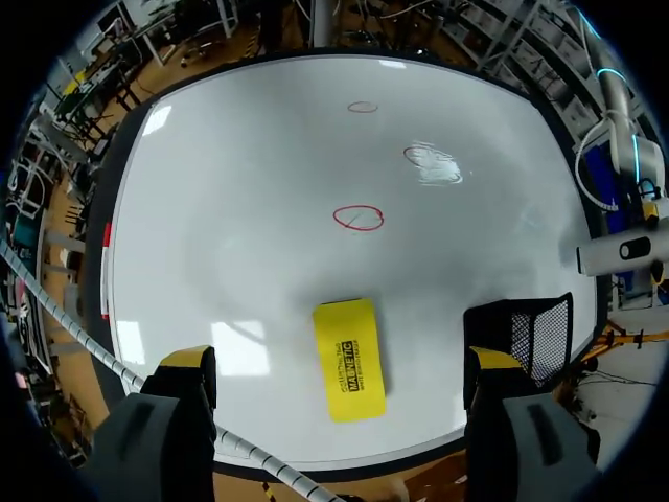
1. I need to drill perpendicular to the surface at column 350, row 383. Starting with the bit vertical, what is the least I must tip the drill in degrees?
1
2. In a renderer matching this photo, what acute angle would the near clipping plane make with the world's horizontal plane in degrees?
11
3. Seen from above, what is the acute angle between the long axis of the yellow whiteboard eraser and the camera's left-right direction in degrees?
82
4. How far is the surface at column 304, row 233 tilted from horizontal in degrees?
0
